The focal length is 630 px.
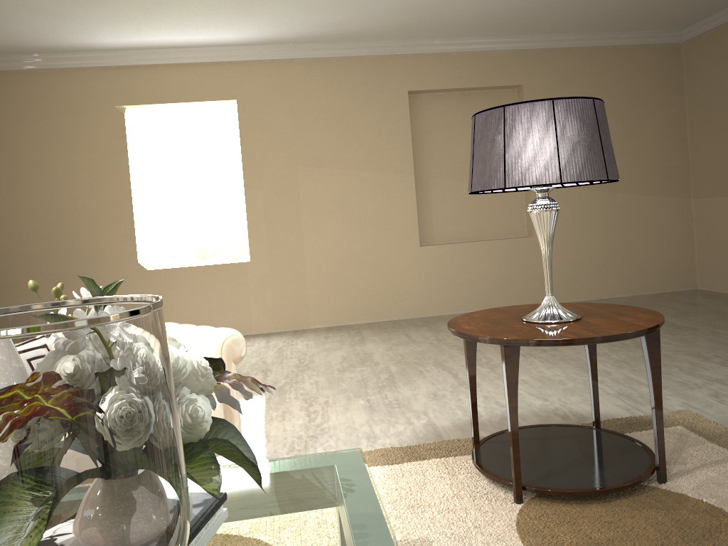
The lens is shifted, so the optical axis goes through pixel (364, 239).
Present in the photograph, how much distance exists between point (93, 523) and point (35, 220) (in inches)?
200

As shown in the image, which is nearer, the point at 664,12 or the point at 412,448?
the point at 412,448

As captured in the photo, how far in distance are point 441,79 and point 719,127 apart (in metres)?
2.38

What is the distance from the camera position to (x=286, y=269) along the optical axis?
17.3ft

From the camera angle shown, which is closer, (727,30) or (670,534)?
(670,534)

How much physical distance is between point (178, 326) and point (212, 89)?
3.32 metres

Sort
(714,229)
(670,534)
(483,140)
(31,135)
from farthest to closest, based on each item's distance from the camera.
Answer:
(714,229) > (31,135) > (483,140) > (670,534)

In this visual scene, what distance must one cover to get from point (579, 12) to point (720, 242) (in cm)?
233

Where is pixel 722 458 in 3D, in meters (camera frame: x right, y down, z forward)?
(1.17, 0.71, 2.05)

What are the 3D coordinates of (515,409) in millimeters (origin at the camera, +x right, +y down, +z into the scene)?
(441, 494, 1829)

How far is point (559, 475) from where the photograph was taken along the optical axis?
6.28 feet

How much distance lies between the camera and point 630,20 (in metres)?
5.29

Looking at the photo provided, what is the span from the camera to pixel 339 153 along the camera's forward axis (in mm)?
5303

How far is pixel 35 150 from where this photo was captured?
497 cm

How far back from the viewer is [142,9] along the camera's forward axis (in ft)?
13.6

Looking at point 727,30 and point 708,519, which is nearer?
point 708,519

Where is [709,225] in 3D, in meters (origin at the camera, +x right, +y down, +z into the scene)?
(3.05, -0.13, 5.55)

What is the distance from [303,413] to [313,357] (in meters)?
1.19

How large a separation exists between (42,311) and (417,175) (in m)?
4.96

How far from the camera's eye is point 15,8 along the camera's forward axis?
13.0ft

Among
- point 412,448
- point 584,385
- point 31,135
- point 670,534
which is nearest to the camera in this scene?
point 670,534

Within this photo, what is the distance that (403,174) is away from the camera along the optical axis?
5383 millimetres

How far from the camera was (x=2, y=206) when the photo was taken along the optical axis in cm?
495
